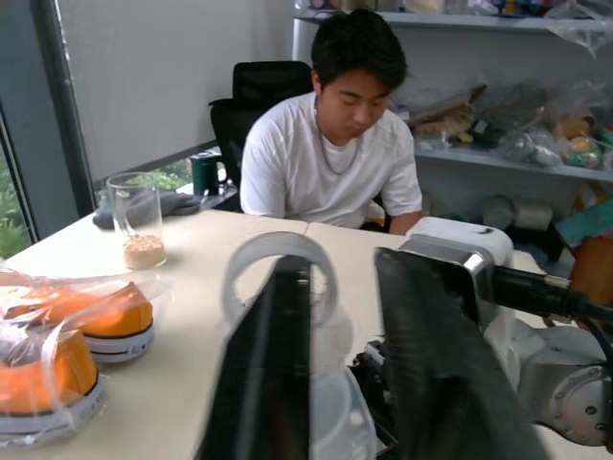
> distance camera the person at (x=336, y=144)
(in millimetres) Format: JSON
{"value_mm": 937}
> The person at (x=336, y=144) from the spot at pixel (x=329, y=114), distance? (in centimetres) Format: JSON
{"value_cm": 9.6}
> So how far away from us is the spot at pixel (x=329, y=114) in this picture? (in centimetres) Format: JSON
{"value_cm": 85.7}
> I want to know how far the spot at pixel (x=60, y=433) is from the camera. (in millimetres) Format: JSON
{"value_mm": 290}
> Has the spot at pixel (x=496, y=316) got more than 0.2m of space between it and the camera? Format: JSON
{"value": false}
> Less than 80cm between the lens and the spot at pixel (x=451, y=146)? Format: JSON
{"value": false}
